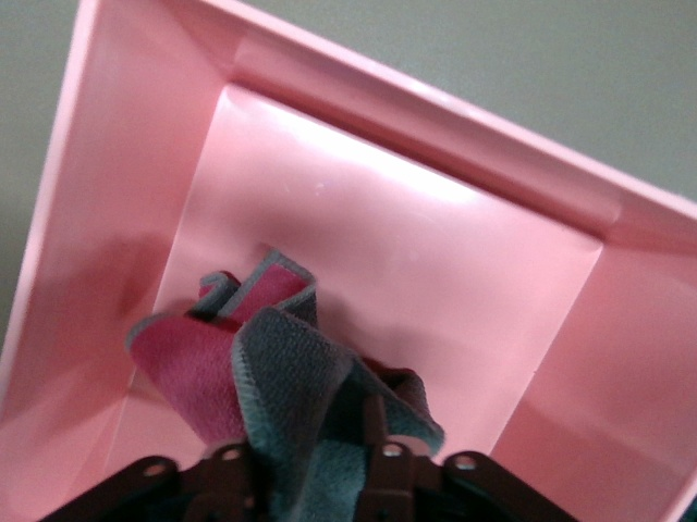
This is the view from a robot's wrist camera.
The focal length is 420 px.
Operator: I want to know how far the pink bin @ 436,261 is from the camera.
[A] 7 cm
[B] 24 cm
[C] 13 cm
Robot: B
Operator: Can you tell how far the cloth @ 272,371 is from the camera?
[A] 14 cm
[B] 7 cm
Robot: A
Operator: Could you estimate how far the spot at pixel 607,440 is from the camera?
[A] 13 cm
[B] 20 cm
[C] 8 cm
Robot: B
